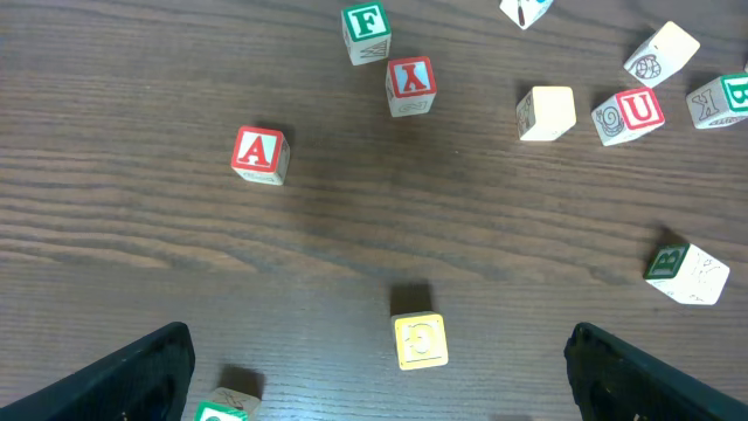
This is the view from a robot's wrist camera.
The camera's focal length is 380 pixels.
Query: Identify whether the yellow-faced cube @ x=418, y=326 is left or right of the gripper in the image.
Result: right
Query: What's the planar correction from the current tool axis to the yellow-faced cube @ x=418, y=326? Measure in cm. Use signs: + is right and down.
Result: [2.6, 9.5]
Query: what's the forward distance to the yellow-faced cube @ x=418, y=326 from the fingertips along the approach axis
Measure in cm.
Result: 10.8
